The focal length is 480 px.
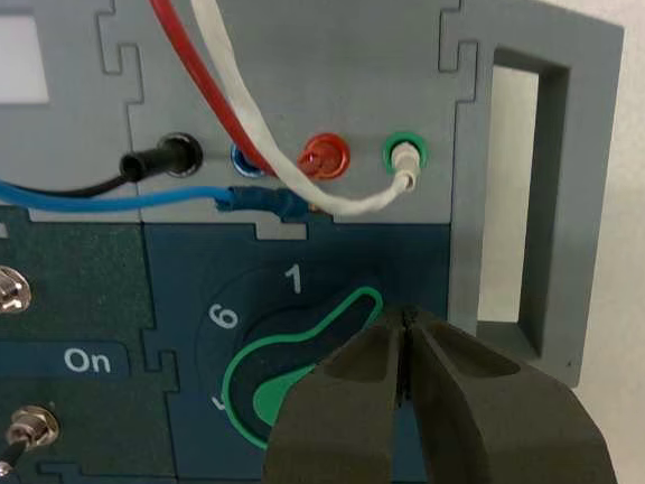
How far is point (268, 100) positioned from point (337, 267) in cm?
5.6

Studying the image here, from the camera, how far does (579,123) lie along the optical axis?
13.3cm

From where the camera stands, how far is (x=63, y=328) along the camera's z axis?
0.17 m

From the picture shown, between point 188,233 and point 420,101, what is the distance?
8.4cm

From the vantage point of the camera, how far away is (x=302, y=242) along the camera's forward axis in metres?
0.15

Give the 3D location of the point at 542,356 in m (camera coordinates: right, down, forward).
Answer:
(0.075, 0.039, 0.154)

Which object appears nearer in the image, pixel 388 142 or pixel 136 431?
pixel 388 142

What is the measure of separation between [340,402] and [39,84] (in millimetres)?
141

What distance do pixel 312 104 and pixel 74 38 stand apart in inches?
2.85

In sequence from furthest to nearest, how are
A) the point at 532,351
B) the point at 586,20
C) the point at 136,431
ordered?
the point at 136,431 > the point at 532,351 > the point at 586,20

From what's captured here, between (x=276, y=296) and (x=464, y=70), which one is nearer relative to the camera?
(x=464, y=70)

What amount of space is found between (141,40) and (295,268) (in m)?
0.08

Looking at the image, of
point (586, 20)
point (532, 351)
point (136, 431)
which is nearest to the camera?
point (586, 20)

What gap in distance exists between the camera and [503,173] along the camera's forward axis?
0.23m

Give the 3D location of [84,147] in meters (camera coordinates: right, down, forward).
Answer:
(-0.073, -0.029, 0.155)

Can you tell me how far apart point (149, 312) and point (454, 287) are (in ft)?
0.34

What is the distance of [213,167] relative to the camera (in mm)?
151

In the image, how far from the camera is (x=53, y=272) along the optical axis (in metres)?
0.17

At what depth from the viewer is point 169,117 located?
0.15m

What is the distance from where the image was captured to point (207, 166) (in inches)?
5.97

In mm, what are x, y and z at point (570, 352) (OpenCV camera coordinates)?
(84, 37, 152)

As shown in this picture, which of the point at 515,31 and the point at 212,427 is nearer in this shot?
the point at 515,31

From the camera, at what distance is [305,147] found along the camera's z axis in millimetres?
145
